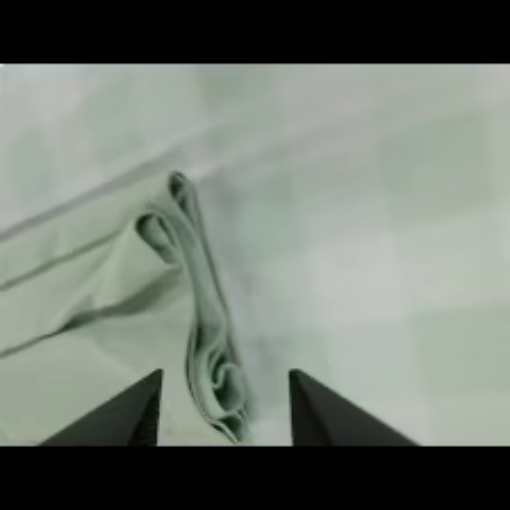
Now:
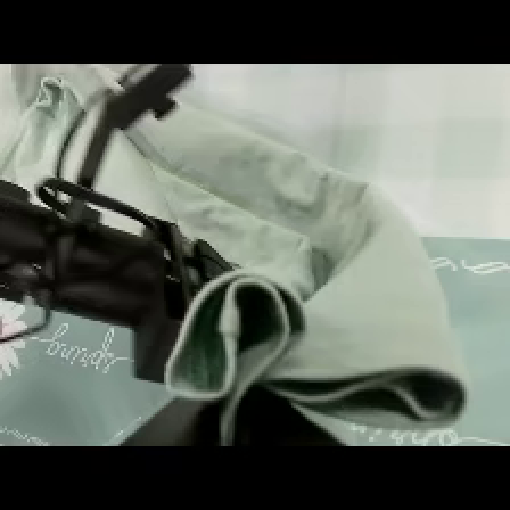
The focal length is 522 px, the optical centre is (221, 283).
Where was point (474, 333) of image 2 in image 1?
out of view
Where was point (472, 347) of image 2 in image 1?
out of view
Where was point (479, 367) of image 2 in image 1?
out of view
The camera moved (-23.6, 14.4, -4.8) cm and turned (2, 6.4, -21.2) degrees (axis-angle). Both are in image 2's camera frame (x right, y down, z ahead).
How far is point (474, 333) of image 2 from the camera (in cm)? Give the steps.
In image 1: out of view, so can't triangulate
Estimated depth ≈ 36.3 cm
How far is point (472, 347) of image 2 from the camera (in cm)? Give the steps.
In image 1: out of view, so can't triangulate
Estimated depth ≈ 36.4 cm
